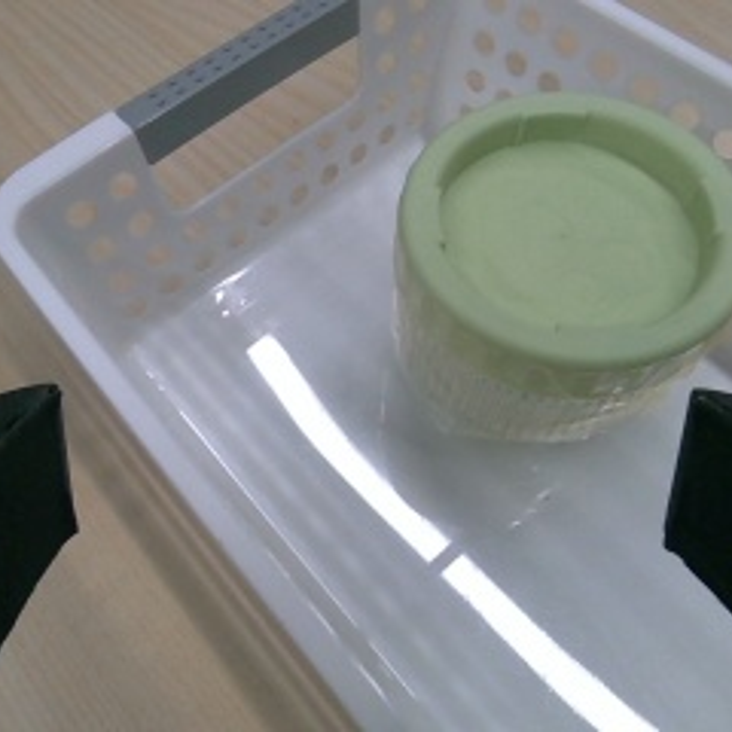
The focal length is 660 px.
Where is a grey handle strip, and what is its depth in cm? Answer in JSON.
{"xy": [172, 114], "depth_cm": 18.0}
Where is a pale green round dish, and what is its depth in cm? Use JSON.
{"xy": [577, 248], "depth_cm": 15.8}
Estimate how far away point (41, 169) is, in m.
0.170
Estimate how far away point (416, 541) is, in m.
0.195
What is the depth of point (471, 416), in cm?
17.7
